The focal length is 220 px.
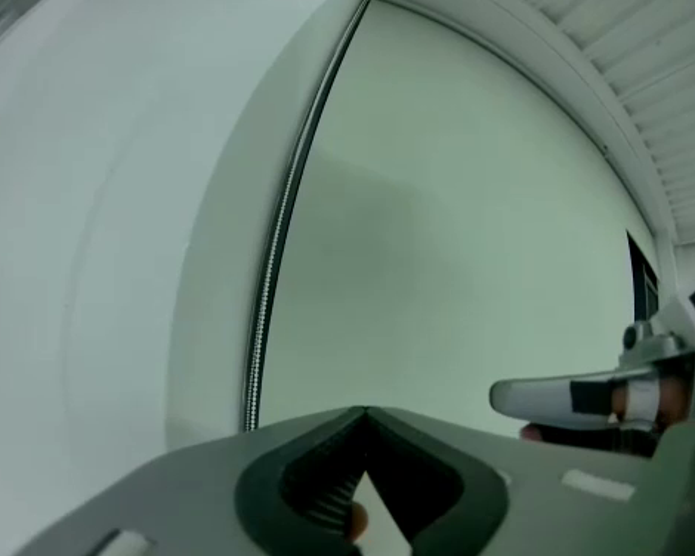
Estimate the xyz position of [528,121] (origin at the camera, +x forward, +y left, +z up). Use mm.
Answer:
(591, -641, 594)

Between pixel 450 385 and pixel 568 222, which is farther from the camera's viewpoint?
pixel 568 222

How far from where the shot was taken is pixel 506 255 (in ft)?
1.397

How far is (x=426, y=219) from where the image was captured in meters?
0.393

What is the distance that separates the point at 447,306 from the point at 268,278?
0.299 metres

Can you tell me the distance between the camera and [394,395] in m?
0.321

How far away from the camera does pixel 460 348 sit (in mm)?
361

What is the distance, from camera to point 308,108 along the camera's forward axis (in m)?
0.378

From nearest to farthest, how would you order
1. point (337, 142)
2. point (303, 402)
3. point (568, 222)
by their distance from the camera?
point (303, 402), point (337, 142), point (568, 222)

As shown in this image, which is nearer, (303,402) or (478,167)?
(303,402)

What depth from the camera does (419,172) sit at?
41.1cm

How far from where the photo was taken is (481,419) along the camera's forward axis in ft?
1.136

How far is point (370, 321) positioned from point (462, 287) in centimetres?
19.1

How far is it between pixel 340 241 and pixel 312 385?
0.219m

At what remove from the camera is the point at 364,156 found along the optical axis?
39.0 cm

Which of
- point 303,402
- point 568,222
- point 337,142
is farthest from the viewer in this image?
point 568,222

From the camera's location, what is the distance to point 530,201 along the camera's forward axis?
0.488 m

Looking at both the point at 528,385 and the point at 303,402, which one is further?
the point at 303,402

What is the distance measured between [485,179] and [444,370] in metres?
0.442

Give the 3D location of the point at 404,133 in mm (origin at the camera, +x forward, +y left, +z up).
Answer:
(425, -114, 306)

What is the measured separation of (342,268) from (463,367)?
0.282 metres

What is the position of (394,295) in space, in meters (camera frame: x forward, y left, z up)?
(0.350, -0.074, -0.027)

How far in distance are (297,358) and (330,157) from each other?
33.5 centimetres
